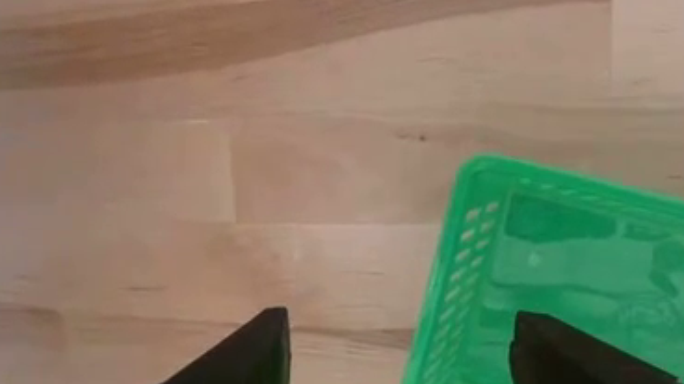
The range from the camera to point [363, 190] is 25.3 centimeters.
